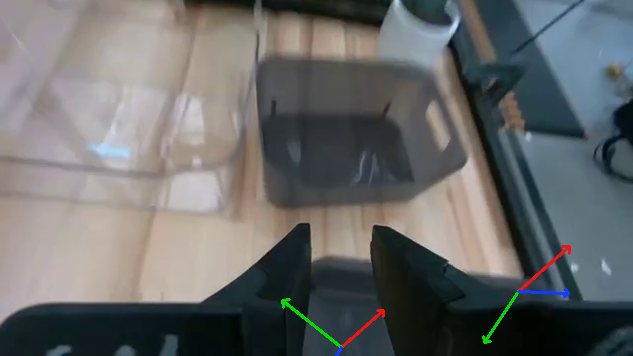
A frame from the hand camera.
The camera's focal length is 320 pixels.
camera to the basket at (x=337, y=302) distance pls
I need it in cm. About 29.7 centimeters
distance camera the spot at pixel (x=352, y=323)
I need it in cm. About 29.2 centimeters
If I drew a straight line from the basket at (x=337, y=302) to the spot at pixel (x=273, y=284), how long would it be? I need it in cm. About 25.3 centimeters
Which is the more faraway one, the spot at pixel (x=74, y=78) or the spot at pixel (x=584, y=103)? The spot at pixel (x=584, y=103)
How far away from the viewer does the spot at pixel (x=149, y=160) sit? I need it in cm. About 32.6 centimeters
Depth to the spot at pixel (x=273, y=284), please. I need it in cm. About 6.4 centimeters
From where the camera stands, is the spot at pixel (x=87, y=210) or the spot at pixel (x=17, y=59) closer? The spot at pixel (x=87, y=210)
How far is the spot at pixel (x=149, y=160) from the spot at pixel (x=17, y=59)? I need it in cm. About 19.5 centimeters
